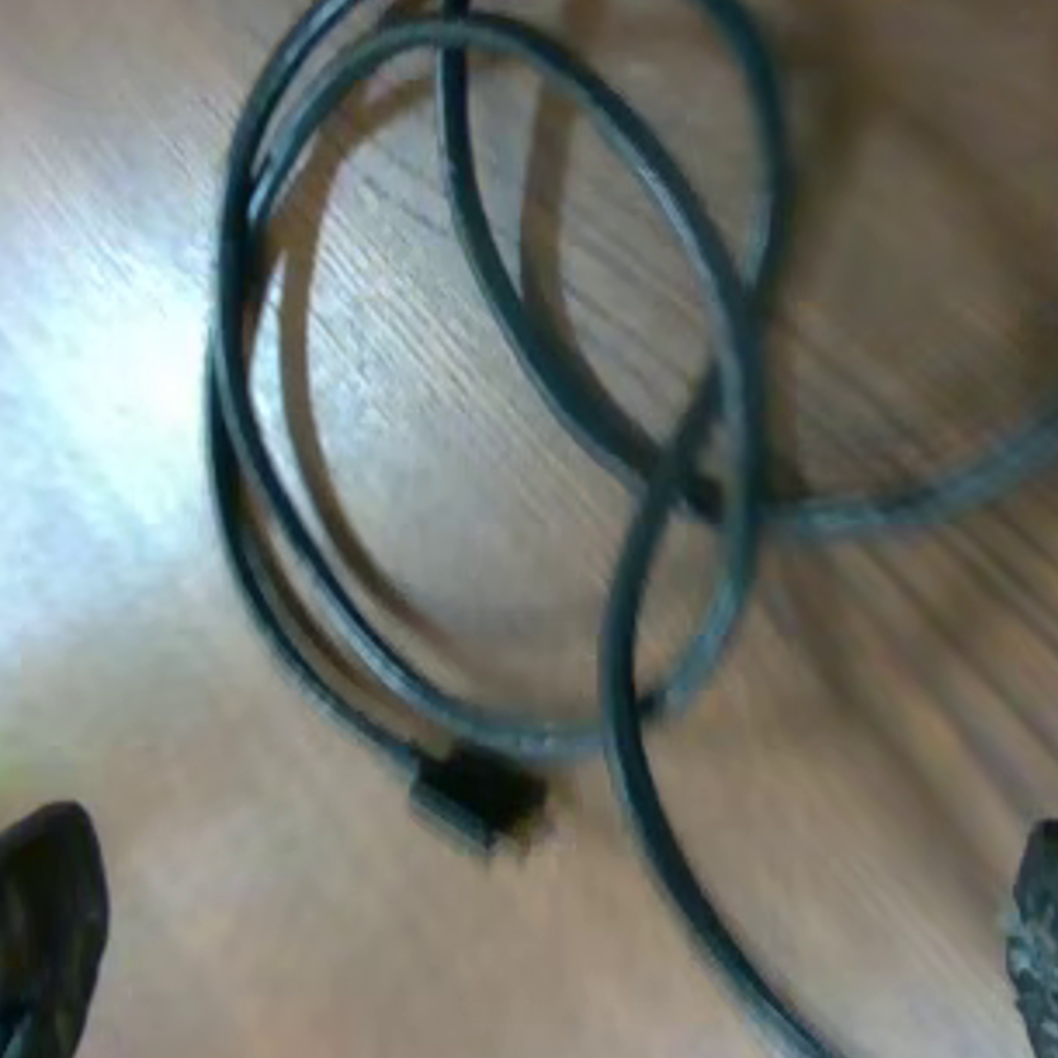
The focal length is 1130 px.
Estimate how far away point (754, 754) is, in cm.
18.3
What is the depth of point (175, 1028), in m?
0.273
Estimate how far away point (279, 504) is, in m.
0.233
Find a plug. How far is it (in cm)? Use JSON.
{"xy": [480, 796], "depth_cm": 21.1}
